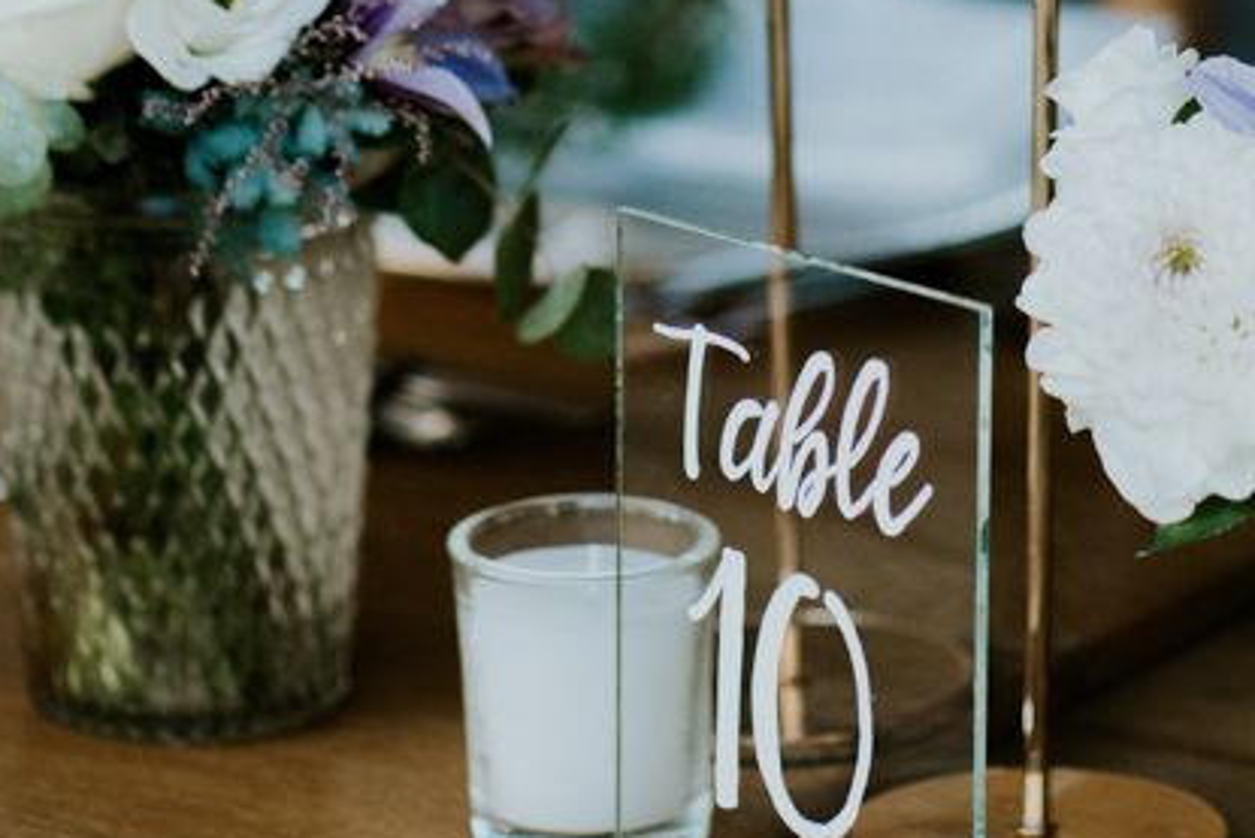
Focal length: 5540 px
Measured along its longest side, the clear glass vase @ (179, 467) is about 10.6 centimetres.
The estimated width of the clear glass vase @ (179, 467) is 7.1 centimetres.
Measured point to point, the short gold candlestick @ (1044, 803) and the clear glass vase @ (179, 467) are 19.3 centimetres apart.
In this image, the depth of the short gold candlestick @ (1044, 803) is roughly 104.7 centimetres.
